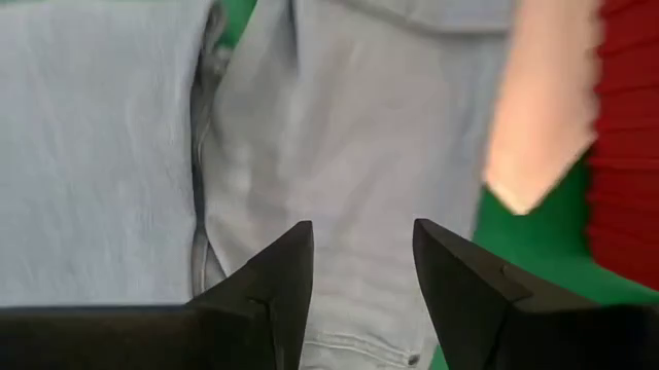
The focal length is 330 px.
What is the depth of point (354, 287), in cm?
28.8
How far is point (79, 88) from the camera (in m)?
0.23
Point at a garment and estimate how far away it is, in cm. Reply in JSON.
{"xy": [344, 143], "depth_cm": 26.7}
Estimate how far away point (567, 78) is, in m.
0.29
